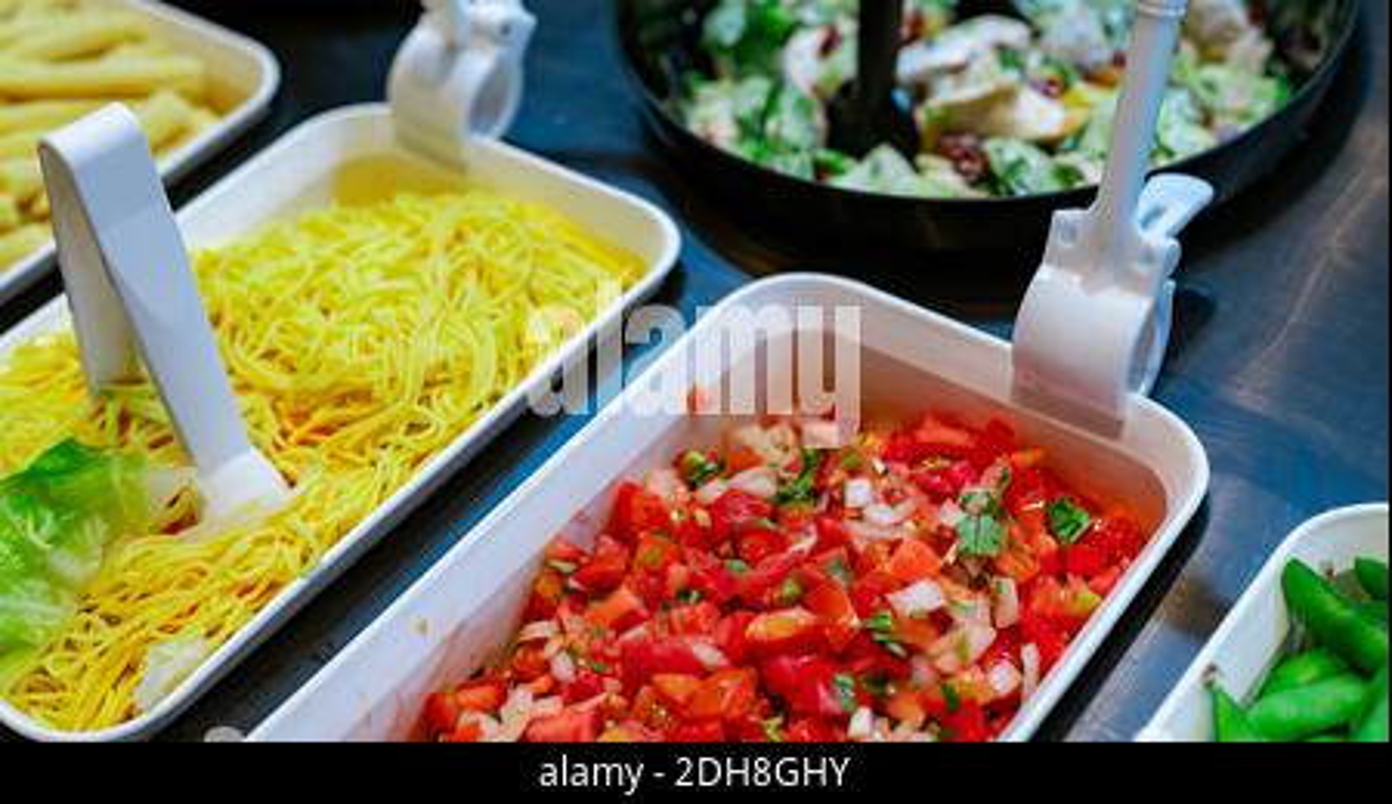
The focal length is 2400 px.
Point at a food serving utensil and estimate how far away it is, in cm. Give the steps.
Position in the image: (146, 304)
Opposite edges: (69, 128), (242, 514)
Size in pixels = √((242 - 69)² + (514 - 128)²) = 423 px
True size ≈ 12.6 cm
Depth = focal length · true size / size in pixels = 2400 · 12.6 / 423 = 71.5 cm
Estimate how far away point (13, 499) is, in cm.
72.2
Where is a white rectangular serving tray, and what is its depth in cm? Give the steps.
Position in the image: (641, 443)
Opposite edges: (261, 731), (1170, 415)
Size in pixels = √((1170 - 261)² + (731 - 415)²) = 962 px
True size ≈ 30.0 cm
Depth = focal length · true size / size in pixels = 2400 · 30.0 / 962 = 74.8 cm
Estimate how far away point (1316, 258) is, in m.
0.84
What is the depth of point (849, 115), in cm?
88.4
